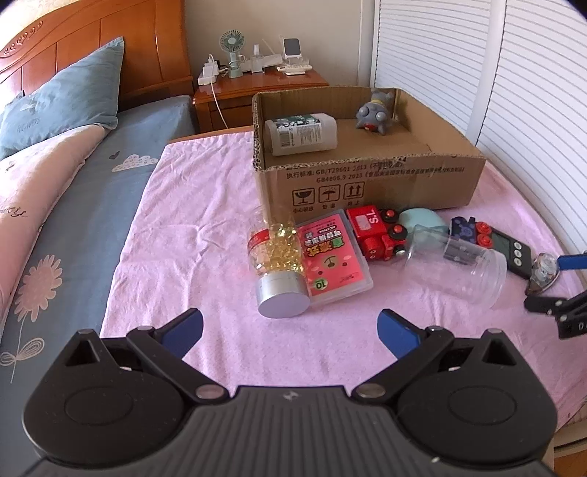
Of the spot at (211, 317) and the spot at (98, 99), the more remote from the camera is the spot at (98, 99).
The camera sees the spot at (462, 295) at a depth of two hundred twelve millimetres.
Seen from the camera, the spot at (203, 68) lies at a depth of eight hundred seventy millimetres.
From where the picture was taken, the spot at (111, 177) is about five hundred forty-two millimetres away.
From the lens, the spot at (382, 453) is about thirty-nine millimetres away.
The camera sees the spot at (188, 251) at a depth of two hundred sixty-eight millimetres.
